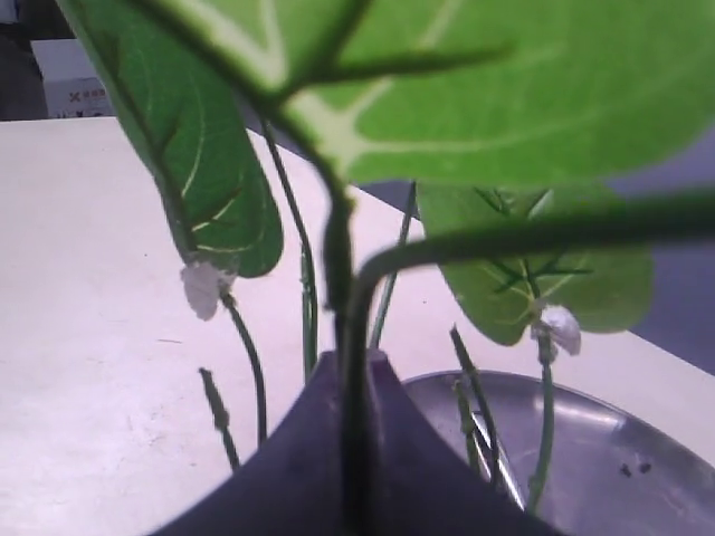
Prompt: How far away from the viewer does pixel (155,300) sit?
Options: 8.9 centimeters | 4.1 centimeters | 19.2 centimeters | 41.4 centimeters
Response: 41.4 centimeters

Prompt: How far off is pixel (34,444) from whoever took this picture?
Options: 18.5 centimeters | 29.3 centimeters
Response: 29.3 centimeters

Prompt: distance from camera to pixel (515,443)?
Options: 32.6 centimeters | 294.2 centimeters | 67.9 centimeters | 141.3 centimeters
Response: 32.6 centimeters

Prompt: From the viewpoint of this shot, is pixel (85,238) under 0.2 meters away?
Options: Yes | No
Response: No

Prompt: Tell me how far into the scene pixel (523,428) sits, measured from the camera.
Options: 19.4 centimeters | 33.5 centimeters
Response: 33.5 centimeters

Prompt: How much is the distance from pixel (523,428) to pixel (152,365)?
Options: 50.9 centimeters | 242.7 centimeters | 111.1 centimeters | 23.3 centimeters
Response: 23.3 centimeters

